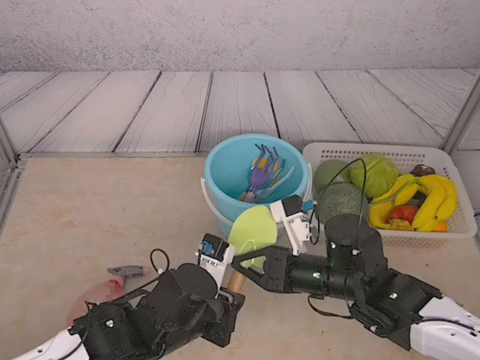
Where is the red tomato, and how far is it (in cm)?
(408, 213), 99.2 cm
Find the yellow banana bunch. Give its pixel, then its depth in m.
(440, 202), 0.974 m
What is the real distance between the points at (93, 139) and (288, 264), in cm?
75.1
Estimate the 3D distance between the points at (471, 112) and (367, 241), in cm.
77.3
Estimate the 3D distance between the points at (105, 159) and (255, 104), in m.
0.426
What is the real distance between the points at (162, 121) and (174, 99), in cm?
7.9
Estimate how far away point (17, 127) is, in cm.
120.6
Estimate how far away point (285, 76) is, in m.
1.089
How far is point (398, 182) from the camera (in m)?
1.024
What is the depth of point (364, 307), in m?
0.583
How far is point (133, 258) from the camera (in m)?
1.030
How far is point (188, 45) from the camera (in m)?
1.029
